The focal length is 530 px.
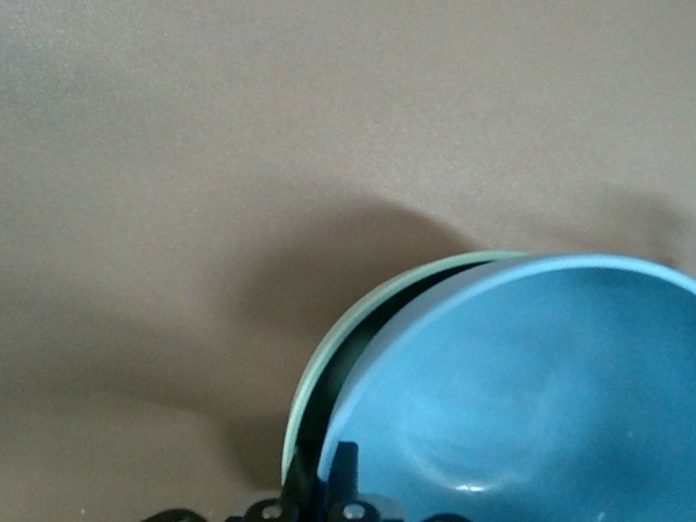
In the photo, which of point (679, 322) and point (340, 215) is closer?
point (679, 322)

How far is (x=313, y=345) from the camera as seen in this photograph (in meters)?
0.20

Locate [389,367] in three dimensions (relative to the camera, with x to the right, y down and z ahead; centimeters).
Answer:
(1.4, 3.5, 17.1)

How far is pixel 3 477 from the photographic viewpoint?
19.2 cm

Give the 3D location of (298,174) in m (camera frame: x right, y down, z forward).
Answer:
(-0.018, -0.031, 0.194)

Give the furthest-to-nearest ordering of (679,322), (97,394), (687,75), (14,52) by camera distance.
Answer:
(687,75)
(97,394)
(14,52)
(679,322)

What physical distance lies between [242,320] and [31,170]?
8.6 centimetres

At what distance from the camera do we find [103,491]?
0.20m

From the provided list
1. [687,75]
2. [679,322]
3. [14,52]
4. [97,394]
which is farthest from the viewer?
[687,75]

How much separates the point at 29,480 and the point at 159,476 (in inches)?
1.83

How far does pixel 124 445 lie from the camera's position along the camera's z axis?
0.650 feet

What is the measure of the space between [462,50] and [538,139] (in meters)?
0.05

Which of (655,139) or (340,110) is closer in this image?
(340,110)

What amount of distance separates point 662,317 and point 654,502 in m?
0.06

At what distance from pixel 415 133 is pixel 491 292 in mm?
71

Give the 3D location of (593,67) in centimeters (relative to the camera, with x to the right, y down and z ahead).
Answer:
(9.7, -7.6, 20.9)

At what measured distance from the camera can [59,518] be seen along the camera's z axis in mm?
198

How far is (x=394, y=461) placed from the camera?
178 millimetres

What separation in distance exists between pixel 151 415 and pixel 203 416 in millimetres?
19

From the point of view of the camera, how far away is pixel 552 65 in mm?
206

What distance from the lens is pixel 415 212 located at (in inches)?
8.07

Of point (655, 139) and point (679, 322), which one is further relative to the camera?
point (655, 139)

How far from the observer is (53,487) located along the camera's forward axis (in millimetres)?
196
